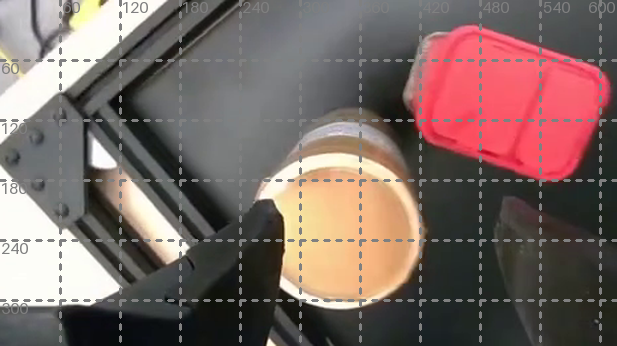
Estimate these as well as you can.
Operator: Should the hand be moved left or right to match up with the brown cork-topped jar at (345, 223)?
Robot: left
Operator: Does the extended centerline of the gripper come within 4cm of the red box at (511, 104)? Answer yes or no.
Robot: no
